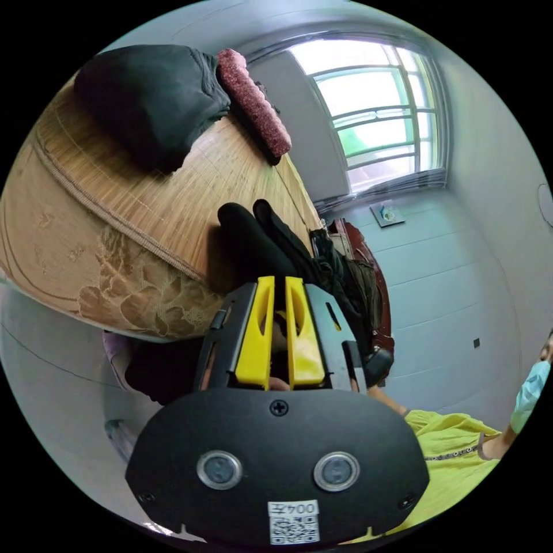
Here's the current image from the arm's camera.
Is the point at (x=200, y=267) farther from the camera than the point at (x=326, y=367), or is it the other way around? the point at (x=200, y=267)
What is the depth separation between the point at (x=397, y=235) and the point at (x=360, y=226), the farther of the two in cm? 43.4 centimeters
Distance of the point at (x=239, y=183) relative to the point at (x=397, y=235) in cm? 288.6 centimeters
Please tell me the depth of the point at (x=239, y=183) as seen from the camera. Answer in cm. 40.1 centimeters
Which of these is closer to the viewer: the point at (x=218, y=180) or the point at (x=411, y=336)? the point at (x=218, y=180)
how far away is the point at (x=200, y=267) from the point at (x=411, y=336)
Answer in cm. 245.3 centimeters
